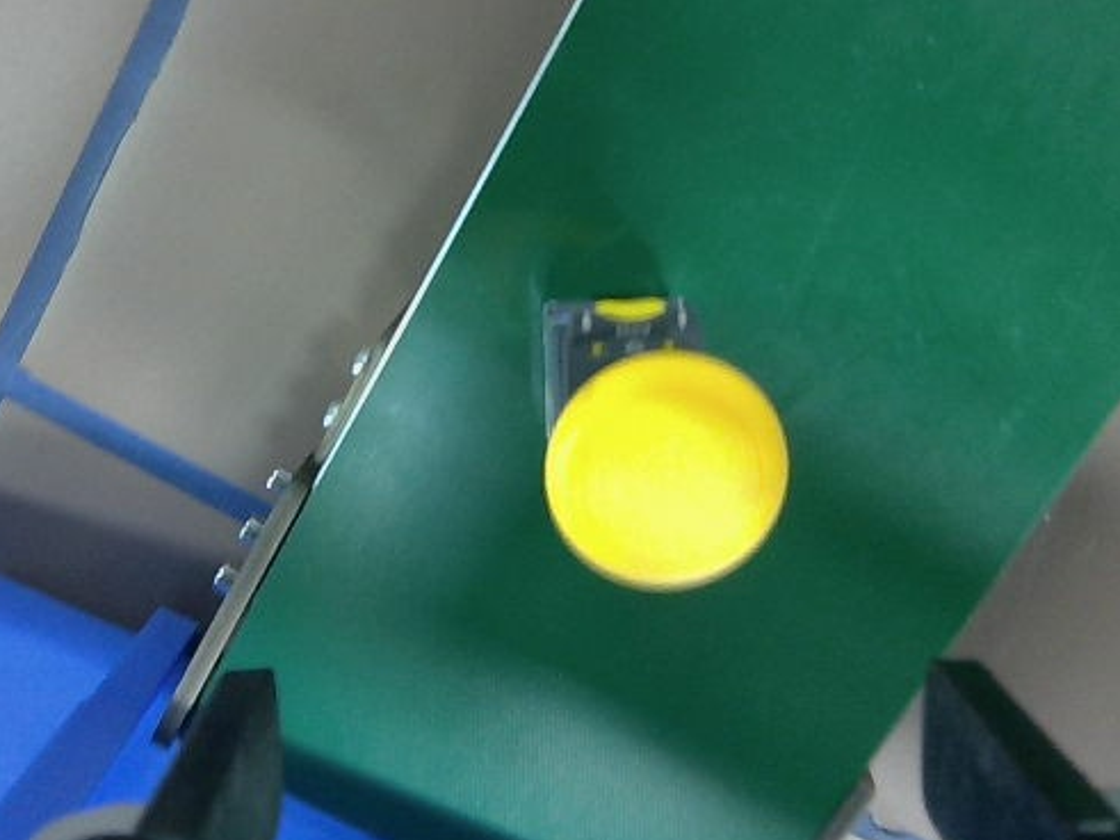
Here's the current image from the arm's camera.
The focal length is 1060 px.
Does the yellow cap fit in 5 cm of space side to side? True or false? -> True.
